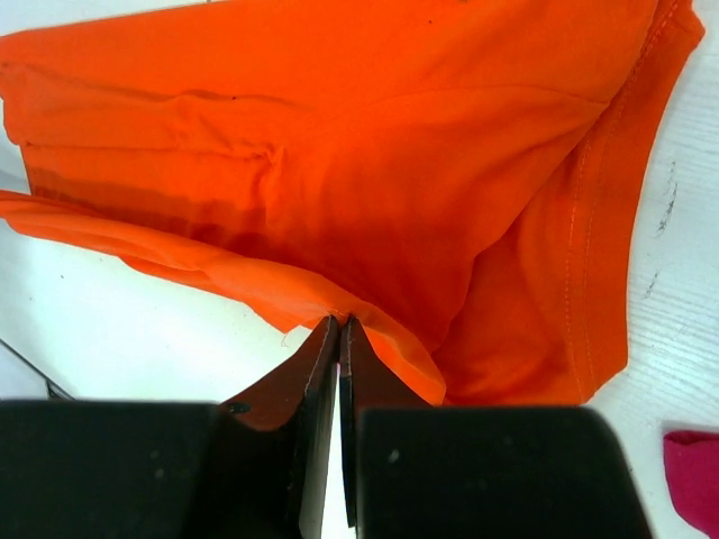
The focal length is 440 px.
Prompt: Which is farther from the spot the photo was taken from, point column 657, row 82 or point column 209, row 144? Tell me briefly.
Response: I'd go with point column 209, row 144.

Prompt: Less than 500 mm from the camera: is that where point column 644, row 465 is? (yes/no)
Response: Yes

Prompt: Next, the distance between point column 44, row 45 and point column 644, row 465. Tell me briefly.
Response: They're about 595 mm apart.

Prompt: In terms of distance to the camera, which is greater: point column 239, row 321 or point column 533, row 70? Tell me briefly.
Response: It's point column 239, row 321.

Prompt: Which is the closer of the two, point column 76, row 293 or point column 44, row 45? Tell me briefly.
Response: Point column 44, row 45, I think.

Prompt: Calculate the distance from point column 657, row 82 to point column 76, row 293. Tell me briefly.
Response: About 612 mm apart.

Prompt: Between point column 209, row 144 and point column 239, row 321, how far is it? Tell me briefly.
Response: 155 mm

